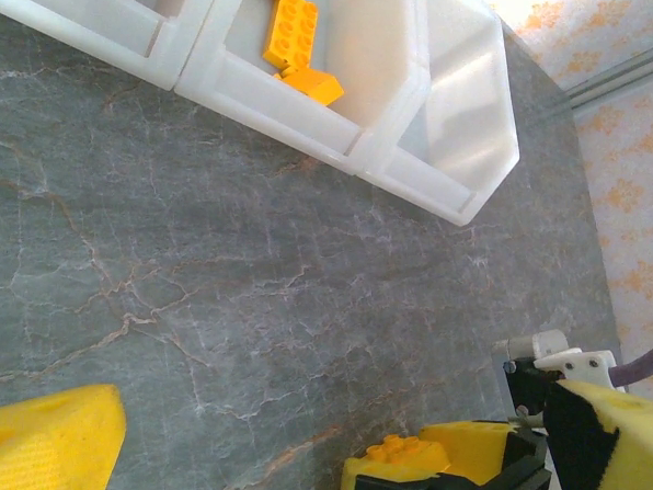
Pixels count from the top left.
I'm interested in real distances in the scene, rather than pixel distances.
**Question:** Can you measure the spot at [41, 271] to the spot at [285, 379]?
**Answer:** I get 13.0 centimetres.

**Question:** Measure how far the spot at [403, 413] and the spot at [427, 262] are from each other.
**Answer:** It's about 12.0 centimetres.

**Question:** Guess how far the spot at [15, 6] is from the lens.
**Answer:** Maybe 16.3 centimetres.

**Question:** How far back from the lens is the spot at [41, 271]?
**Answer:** Depth: 17.5 centimetres.

